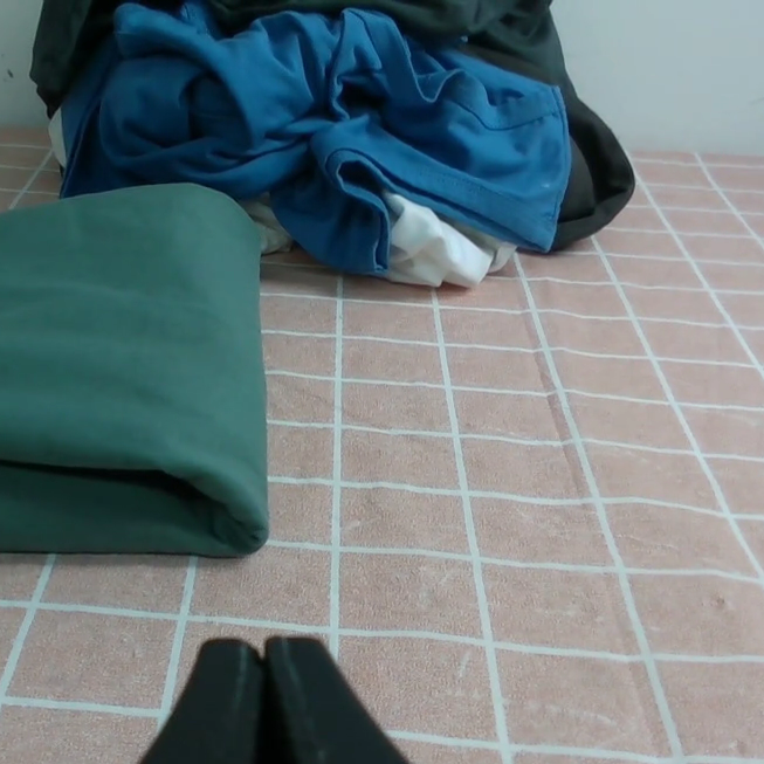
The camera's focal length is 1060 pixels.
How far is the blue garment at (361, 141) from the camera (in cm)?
54.7
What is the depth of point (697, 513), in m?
0.389
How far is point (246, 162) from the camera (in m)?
0.532
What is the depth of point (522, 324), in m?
0.511
